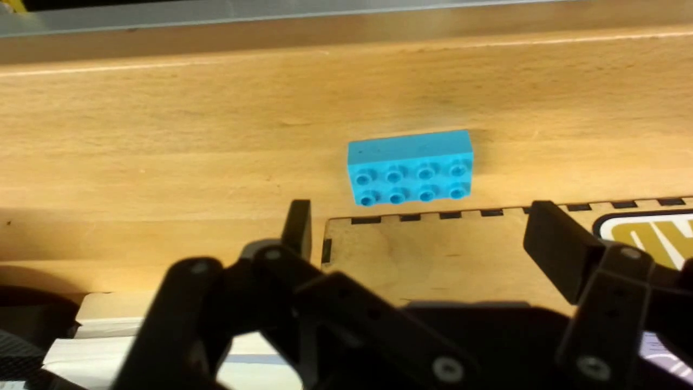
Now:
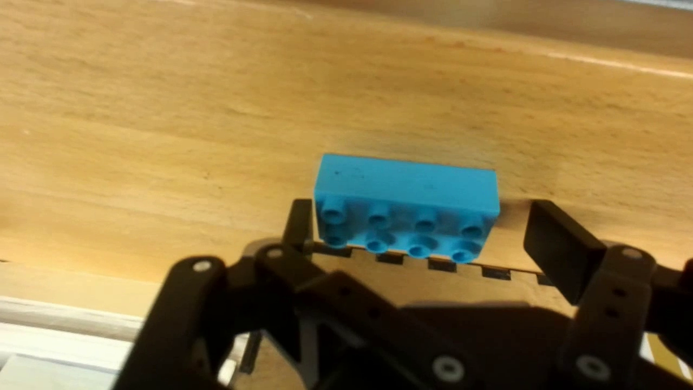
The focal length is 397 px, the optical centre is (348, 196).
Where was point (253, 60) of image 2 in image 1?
[295, 87]
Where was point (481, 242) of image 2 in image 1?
[468, 181]
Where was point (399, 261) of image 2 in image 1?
[418, 217]
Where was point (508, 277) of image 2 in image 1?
[501, 213]
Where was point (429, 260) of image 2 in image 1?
[439, 211]
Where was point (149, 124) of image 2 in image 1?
[228, 146]
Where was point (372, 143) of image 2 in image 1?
[380, 128]
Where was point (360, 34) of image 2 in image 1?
[360, 57]
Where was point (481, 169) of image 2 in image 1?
[457, 130]
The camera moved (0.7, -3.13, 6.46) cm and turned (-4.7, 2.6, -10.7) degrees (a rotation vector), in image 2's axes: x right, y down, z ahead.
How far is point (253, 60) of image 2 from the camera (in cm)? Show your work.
In image 1: (295, 87)
Lens distortion: small
Corrected for the turn = (295, 87) rotated by (4.7, -2.6, 10.7) degrees = (300, 40)
Shift in x = 300 − 253 = 47 px
Pixels from centre = 300 − 348 = -48 px
Depth = (focal length × move right − pixels from centre × move ahead) / shift = (397 × 0.7 − (-48) × 6.46) / 47 = (277.9 − (-310.08)) / 47 = 587.98 / 47 = 12.5 cm
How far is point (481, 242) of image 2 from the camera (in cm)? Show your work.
In image 1: (468, 181)
Lens distortion: small
Corrected for the turn = (468, 181) rotated by (4.7, -2.6, 10.7) degrees = (453, 170)
Shift in y = 170 − 242 = -72 px
Pixels from centre = 170 − 196 = -26 px
Depth = (focal length × move down − pixels from centre × move ahead) / shift = (397 × (-3.13) − (-26) × 6.46) / (-72) = (-1242.61 − (-167.96)) / (-72) = -1074.65 / (-72) = 14.9 cm
